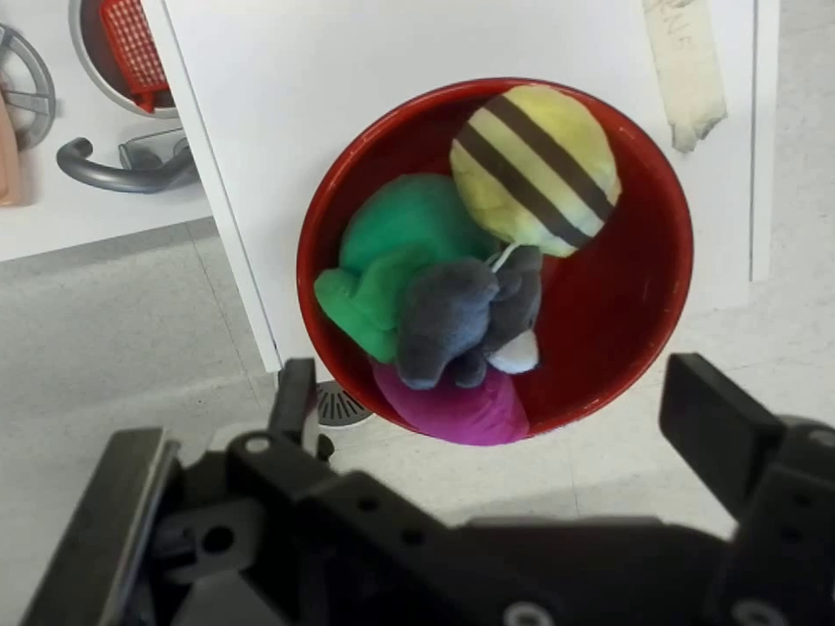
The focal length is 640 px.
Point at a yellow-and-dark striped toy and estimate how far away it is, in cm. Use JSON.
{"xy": [535, 169], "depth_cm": 19.7}
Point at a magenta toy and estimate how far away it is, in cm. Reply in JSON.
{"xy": [461, 409], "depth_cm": 24.8}
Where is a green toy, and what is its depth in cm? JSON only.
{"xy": [413, 221], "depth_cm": 24.7}
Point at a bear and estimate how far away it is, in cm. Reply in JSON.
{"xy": [450, 314], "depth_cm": 21.7}
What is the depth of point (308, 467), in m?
0.107
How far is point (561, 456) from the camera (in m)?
1.339
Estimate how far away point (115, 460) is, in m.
0.106
